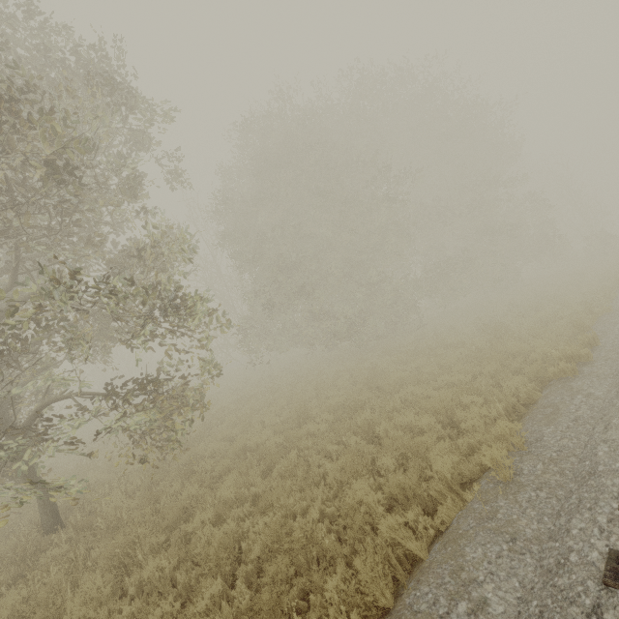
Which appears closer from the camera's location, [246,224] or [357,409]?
[357,409]

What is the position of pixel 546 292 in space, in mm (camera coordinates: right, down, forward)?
(14013, -999, 18266)

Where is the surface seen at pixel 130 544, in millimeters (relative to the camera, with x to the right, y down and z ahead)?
(-3478, 4547, 6000)

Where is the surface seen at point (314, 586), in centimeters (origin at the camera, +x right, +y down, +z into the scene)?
(7, 381, 425)

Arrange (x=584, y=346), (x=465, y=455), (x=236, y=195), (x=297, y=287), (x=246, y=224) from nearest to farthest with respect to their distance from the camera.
(x=465, y=455) < (x=584, y=346) < (x=297, y=287) < (x=246, y=224) < (x=236, y=195)

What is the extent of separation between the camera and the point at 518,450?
5156 millimetres

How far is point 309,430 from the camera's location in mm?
9438

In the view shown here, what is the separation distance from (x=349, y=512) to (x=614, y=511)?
3.46 m

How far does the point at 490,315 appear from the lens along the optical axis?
1717cm

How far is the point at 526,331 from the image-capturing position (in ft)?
40.2

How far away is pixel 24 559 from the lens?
7059 millimetres

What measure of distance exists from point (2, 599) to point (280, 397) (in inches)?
357

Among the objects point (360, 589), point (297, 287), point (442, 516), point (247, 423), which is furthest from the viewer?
point (297, 287)

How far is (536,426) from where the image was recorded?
568 cm

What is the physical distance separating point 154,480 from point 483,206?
22.9m

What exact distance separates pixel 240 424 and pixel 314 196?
40.1 ft

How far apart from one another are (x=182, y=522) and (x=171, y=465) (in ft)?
11.3

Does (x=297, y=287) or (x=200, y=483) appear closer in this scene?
(x=200, y=483)

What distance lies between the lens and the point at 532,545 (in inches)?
137

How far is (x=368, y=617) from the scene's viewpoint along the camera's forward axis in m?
3.75

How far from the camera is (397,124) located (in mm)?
21969

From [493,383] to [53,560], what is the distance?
11.4 meters

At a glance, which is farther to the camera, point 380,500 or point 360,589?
point 380,500
